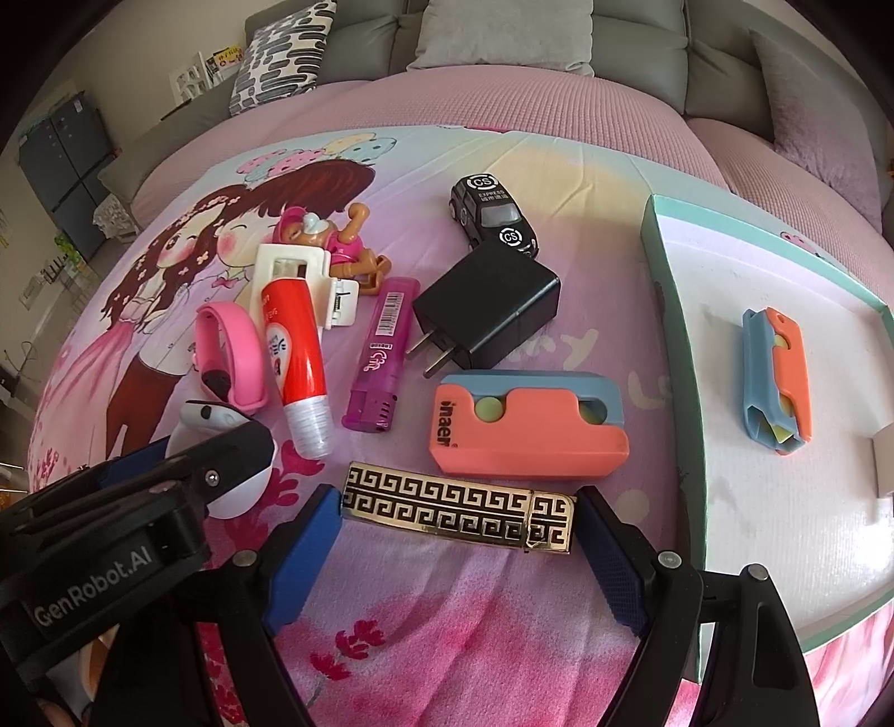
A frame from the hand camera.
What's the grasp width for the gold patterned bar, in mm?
About 19 mm.
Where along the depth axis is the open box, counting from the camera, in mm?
About 118 mm.
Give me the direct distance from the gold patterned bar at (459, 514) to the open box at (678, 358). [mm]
About 105 mm.
